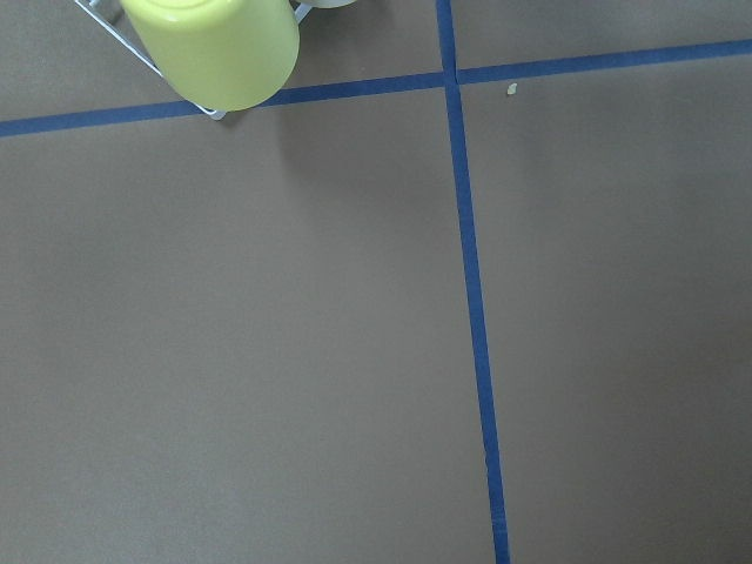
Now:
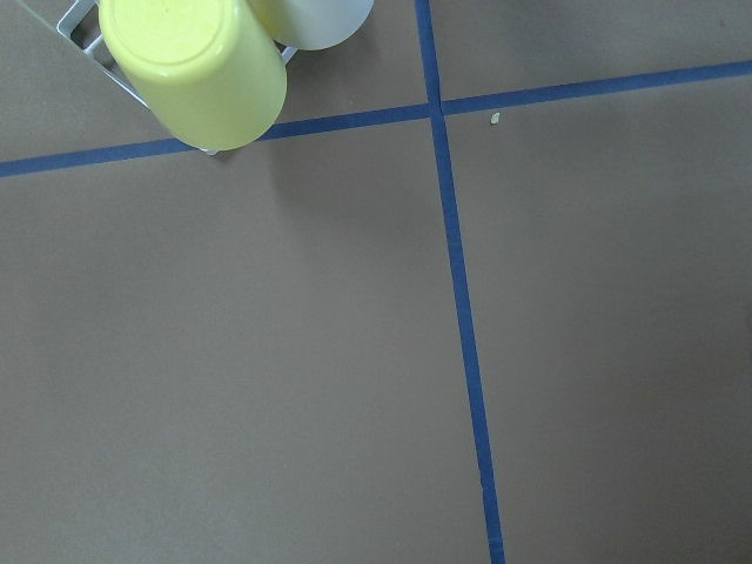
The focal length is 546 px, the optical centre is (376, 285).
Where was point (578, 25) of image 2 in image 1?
out of view
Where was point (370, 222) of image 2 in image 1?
[380, 194]
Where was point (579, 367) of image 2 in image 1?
[590, 348]
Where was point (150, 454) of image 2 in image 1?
[149, 426]
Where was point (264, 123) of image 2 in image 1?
[274, 84]
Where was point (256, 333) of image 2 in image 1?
[260, 305]
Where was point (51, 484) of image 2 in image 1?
[46, 455]
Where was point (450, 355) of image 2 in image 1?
[458, 333]
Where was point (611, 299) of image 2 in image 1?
[625, 279]
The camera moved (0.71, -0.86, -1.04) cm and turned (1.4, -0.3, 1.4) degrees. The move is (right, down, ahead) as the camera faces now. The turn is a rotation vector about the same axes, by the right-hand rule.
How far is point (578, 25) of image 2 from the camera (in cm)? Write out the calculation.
Same point in image 1: out of view, so can't triangulate
Estimated depth ≈ 37.5 cm
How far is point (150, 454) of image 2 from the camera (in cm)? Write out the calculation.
Same point in image 1: (149, 426)
Lens distortion: small
Without the rotation = (149, 426) rotated by (-1.4, 0.3, -1.4) degrees = (155, 446)
Parallax in y = 446 − 454 = -8 px, too small to triangulate
Estimated depth ≈ 37.9 cm
